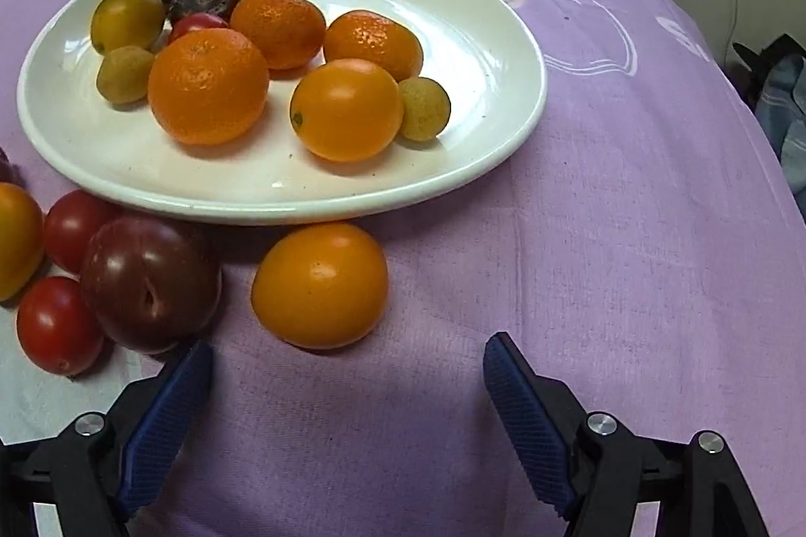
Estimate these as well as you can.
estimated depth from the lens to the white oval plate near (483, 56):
20.5 cm.
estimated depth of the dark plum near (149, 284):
9.7 cm.
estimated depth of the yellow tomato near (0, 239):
10.3 cm.
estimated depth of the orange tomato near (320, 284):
10.6 cm.
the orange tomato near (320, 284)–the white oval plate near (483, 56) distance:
16.6 cm.
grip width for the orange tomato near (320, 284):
3.8 cm.
